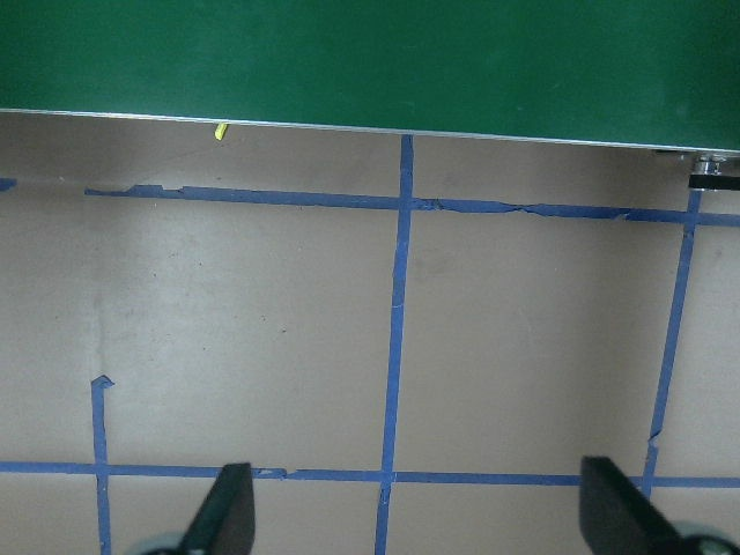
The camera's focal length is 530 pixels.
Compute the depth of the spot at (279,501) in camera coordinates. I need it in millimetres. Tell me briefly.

The distance between the lens and the spot at (279,501) is 478 mm.

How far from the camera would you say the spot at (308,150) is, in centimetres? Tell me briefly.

The distance between the lens and the spot at (308,150) is 42.2 cm.

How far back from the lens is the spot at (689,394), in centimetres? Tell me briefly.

In this image, the depth of the spot at (689,394) is roughly 47.8 cm.

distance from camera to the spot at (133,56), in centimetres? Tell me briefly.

Measured from the camera, the spot at (133,56) is 33.9 cm away.

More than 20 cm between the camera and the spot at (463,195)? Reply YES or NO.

YES.

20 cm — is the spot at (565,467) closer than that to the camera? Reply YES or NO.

NO.

